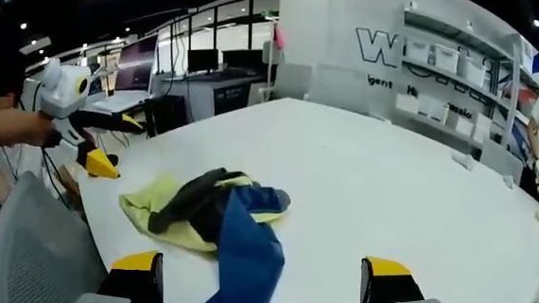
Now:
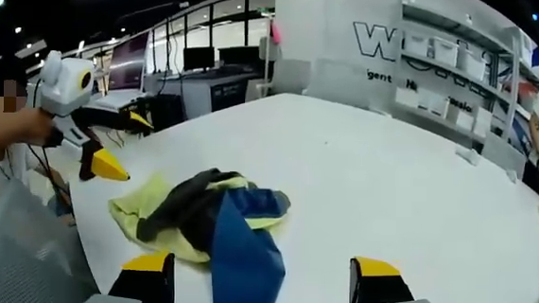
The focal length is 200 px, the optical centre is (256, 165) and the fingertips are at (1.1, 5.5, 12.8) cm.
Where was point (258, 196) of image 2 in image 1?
[261, 194]
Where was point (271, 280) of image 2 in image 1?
[272, 268]
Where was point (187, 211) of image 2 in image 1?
[197, 206]
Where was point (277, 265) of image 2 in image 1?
[278, 254]
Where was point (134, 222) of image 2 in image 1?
[146, 216]
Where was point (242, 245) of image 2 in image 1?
[247, 236]
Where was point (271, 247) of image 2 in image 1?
[273, 239]
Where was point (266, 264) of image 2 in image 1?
[268, 253]
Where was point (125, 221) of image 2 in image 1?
[136, 214]
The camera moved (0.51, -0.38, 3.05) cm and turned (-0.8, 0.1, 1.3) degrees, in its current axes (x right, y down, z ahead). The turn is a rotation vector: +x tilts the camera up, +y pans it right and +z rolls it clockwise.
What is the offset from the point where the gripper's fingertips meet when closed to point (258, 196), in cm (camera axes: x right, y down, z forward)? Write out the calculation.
Same point in image 1: (261, 194)
Lens distortion: small
With the camera's turn undone = (261, 194) rotated by (0.8, -0.1, -1.3) degrees = (261, 191)
Parallax in y = 191 − 196 = -5 px, too small to triangulate
Depth ≈ 27.1 cm
Right of the camera = (x − centre x) × depth ÷ focal length = (258 − 256) × 27.1 ÷ 200 = 0.3 cm
Down from the camera = (y − centre y) × depth ÷ focal length = (196 − 165) × 27.1 ÷ 200 = 4.2 cm
Offset = (right, down, depth) − fingertips = (0.3, 4.2, 27.1) − (1.1, 5.5, 12.8) = (-0.8, -1.3, 14.3) cm
Between the fingers? no
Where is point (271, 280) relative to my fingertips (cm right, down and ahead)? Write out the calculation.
Same point in image 1: (272, 268)
Lens distortion: too large to triangulate
Depth ≈ 19.8 cm
Right of the camera ≈ 1.7 cm
Down from the camera ≈ 12.9 cm
Offset = (right, down, depth) − fingertips = (1.7, 12.9, 19.8) − (1.1, 5.5, 12.8) = (0.6, 7.4, 7.0) cm
Between the fingers? no
